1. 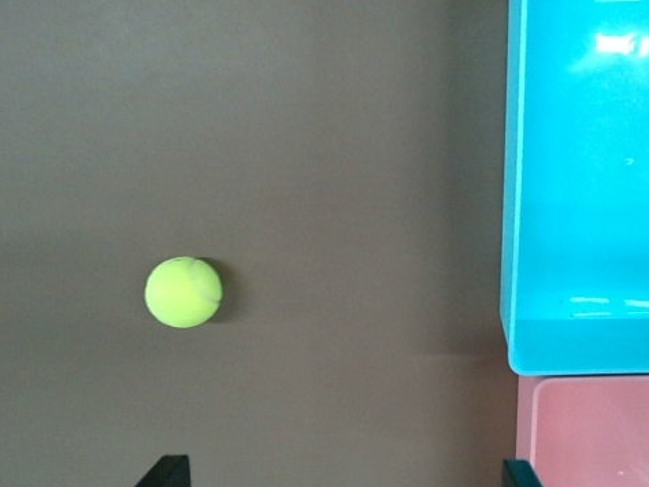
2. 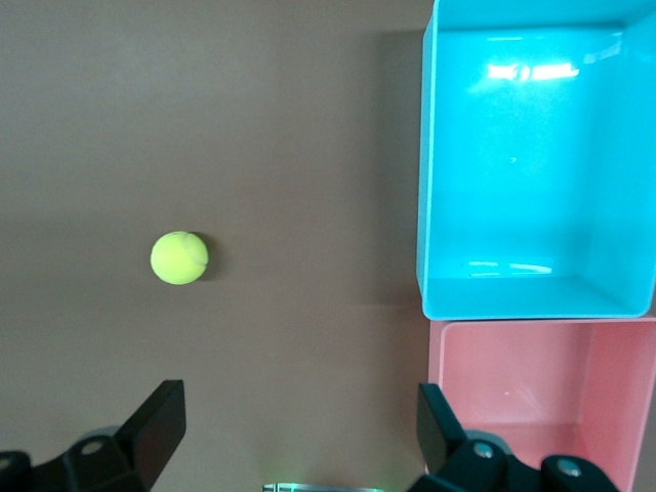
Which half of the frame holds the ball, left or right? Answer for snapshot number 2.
left
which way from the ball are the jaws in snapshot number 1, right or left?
right
